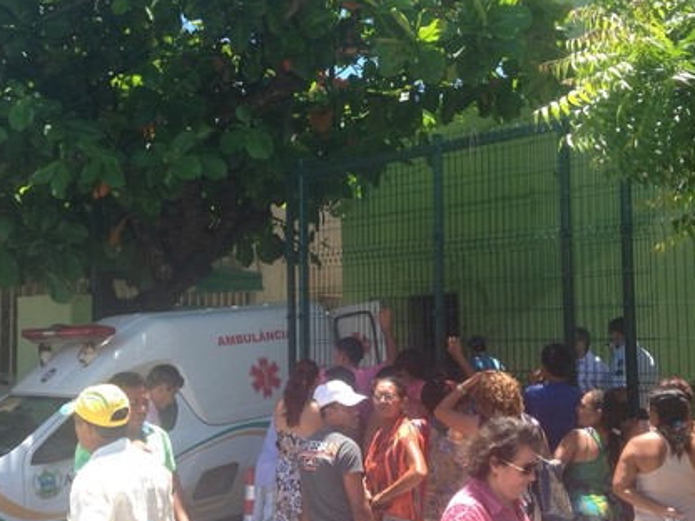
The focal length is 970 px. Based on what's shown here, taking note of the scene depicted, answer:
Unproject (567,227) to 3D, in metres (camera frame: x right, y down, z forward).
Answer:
(1.56, -0.23, 6.90)

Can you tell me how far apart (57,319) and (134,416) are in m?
6.76

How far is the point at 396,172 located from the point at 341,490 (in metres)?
4.45

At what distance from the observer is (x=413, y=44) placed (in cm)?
708

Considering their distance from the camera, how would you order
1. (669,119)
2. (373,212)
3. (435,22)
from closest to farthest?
(669,119) → (435,22) → (373,212)

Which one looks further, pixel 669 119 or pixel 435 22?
pixel 435 22

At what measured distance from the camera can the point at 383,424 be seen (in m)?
5.65

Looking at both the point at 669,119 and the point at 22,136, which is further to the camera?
the point at 22,136

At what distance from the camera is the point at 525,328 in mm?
7947

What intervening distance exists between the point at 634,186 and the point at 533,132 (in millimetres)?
858

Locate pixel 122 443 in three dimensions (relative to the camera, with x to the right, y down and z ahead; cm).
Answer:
(-97, 79, 416)

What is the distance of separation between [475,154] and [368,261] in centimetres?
147

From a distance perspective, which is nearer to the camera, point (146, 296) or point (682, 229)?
point (682, 229)

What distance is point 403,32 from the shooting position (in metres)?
7.07

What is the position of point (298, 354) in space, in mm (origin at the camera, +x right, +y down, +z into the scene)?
(-468, 898, 9228)

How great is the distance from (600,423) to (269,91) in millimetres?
4703

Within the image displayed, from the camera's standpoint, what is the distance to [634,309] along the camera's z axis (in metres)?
6.70

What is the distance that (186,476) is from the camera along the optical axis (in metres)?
8.31

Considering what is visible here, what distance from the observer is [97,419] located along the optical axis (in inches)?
164

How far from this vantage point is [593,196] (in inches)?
280

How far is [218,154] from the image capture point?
811cm

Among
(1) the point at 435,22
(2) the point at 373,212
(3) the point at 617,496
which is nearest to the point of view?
(3) the point at 617,496

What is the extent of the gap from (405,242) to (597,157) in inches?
167
